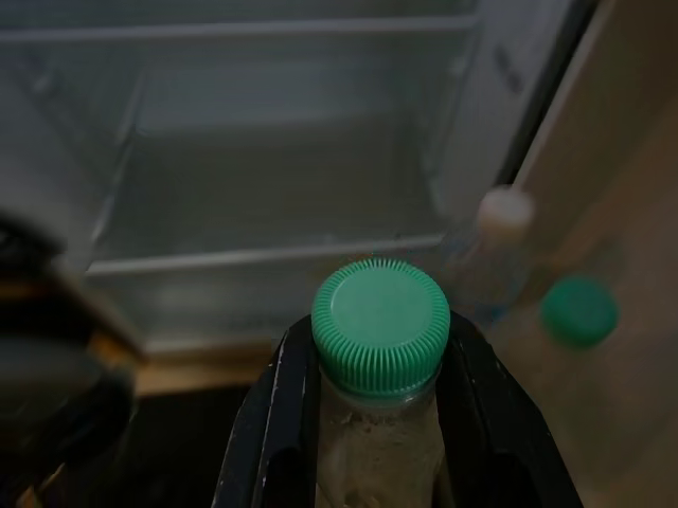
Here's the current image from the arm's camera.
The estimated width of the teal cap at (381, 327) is 3 centimetres.
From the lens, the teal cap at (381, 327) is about 8 centimetres away.
